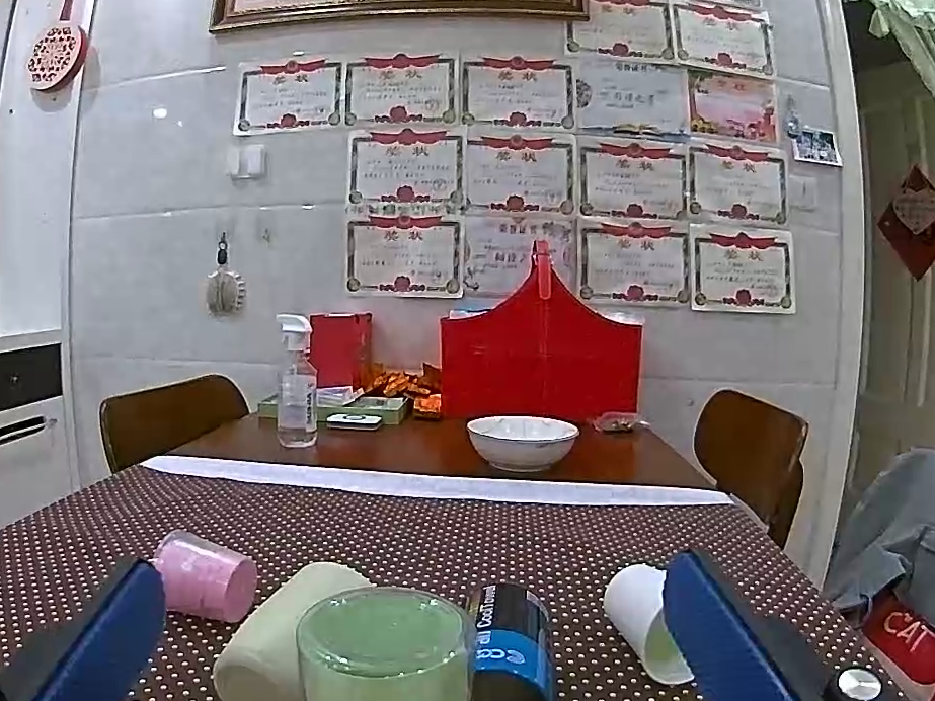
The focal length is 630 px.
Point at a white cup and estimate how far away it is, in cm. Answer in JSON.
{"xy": [642, 622], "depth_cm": 37.6}
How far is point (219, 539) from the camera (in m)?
0.615
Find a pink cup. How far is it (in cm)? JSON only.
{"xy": [209, 576], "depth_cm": 43.6}
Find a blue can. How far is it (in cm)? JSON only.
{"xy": [511, 673], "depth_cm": 30.0}
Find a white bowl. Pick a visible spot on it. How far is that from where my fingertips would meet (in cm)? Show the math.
Where the fingertips would meet: pixel (418, 554), depth ~ 12.9 cm
White bowl: pixel (521, 442), depth ~ 87.3 cm
Forward = object depth - fingertip depth = 87.3 - 12.9 = 74.4 cm
Right of the fingertips ~ 15.1 cm
Down from the fingertips ~ 4.9 cm
Total distance = sqrt(forward**2 + right**2 + down**2) = sqrt(74.4**2 + 15.1**2 + 4.9**2) = 76.1 cm
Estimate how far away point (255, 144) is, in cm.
147.4
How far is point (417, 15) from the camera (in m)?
1.378
